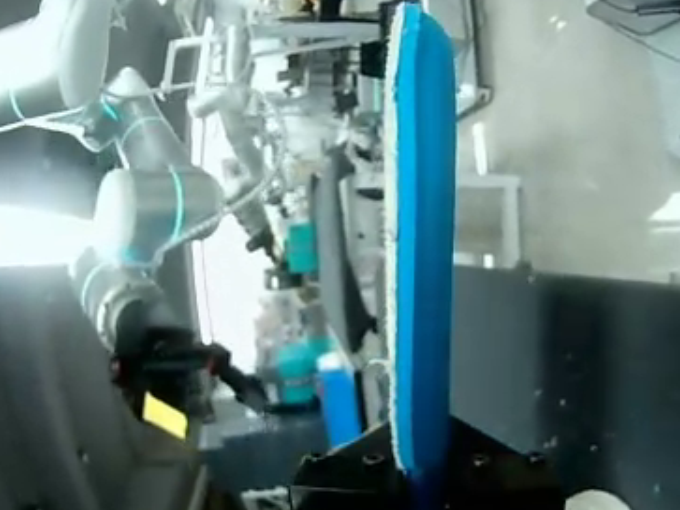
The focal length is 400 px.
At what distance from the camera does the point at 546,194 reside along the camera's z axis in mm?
1260

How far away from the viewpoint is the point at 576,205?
1.099 m

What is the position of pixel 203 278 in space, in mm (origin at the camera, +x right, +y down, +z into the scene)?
(-1773, 275, 4893)

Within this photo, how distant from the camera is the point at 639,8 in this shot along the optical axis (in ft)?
1.714

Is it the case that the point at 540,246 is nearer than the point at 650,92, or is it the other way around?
the point at 650,92

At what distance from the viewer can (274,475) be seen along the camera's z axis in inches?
71.89

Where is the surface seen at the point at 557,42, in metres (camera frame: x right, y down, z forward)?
(0.703, -0.762, 1.080)

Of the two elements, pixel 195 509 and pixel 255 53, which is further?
pixel 195 509

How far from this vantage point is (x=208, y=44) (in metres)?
1.734

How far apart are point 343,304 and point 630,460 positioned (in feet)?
4.038

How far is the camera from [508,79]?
1.425 metres

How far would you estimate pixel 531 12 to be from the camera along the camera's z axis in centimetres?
119.9

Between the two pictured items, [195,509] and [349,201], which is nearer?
[349,201]

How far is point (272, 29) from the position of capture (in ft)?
5.743

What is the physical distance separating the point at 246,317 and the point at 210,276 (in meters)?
0.698

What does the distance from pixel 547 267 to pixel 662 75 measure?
816 mm

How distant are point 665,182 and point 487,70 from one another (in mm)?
1090

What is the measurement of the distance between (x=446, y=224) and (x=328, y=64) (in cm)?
427.2

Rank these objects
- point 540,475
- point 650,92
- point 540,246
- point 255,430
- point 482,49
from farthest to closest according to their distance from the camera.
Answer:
point 255,430, point 482,49, point 540,246, point 650,92, point 540,475

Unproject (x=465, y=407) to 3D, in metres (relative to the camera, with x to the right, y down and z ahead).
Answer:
(0.124, 0.156, 0.368)

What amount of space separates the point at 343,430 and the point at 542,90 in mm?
1536

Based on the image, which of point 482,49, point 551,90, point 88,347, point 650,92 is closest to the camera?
point 650,92

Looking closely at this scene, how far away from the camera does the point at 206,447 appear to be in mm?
1802
